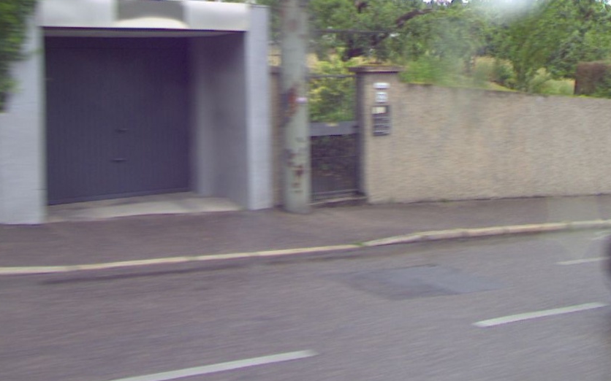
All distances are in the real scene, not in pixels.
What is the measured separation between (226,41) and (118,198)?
258 centimetres

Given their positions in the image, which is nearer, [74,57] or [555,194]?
[74,57]

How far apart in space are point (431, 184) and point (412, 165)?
51cm

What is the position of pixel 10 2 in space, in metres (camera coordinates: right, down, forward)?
(-3.30, -2.01, 7.65)

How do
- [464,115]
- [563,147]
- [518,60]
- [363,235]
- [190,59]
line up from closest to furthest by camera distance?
1. [363,235]
2. [190,59]
3. [464,115]
4. [563,147]
5. [518,60]

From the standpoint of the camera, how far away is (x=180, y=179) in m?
10.7

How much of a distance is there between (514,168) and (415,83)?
281 cm

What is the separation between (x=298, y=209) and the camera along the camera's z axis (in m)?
9.85

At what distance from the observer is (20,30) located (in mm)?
7815

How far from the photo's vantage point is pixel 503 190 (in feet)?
42.3

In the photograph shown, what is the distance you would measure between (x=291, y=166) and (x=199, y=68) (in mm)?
1991

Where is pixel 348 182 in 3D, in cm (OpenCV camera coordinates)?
(63, -12, 1105)

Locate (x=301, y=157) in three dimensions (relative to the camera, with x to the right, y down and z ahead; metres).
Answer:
(-0.07, -0.44, 9.87)

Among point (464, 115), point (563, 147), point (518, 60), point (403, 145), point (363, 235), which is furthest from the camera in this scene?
point (518, 60)

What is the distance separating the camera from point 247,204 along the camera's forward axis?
989 cm

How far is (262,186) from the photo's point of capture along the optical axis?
9.99 m

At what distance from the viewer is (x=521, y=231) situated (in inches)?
393

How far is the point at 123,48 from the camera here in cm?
994

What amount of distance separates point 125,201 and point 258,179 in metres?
1.84

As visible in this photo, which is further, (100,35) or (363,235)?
(100,35)

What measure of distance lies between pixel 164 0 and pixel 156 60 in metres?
1.68

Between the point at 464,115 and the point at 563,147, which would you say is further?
the point at 563,147

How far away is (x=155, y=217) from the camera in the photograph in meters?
8.65
